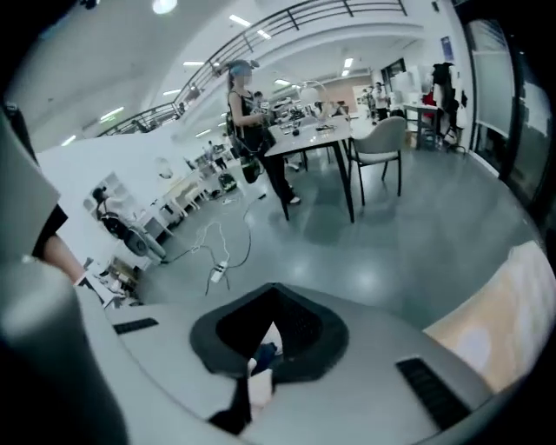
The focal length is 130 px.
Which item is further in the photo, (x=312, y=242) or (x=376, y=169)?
(x=376, y=169)

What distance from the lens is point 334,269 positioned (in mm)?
897

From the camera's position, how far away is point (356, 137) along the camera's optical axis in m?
0.893

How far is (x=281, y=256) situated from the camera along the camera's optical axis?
1163 mm

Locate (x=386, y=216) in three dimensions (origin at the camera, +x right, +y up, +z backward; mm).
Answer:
(1015, 3, -1014)

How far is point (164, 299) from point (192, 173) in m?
3.153

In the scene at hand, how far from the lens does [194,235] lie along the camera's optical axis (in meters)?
2.073

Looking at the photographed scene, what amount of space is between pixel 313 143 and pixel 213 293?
1556mm

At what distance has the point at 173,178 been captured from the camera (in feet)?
9.705

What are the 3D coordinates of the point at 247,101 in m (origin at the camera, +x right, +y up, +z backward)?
(-0.285, 1.126, -1.018)

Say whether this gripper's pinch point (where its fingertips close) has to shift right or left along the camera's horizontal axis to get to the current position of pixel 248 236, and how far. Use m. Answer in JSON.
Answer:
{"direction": "left", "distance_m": 0.332}

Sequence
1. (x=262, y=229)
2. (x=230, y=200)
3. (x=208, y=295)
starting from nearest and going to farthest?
(x=208, y=295) → (x=262, y=229) → (x=230, y=200)

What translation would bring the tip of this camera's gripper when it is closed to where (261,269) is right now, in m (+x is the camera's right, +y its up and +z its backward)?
(-0.133, -0.422, -1.028)

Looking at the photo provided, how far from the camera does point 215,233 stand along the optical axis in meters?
1.867

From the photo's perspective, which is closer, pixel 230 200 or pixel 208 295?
pixel 208 295

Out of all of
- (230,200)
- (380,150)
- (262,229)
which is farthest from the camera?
(230,200)

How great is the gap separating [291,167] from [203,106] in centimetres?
430.6

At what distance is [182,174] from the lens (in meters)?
3.162

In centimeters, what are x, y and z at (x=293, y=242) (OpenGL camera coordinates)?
(15.8, -23.7, -123.3)

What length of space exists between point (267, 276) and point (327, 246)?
57.3 cm

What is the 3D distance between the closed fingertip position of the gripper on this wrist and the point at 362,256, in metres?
1.043

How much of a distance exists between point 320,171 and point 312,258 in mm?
1525

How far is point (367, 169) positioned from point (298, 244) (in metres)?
1.497

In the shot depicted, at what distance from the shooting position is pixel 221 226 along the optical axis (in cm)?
193.7

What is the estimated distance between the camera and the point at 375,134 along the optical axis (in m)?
0.731

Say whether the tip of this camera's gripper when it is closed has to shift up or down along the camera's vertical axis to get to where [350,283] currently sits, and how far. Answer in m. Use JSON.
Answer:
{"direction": "down", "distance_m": 0.406}

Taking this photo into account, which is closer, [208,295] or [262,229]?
[208,295]
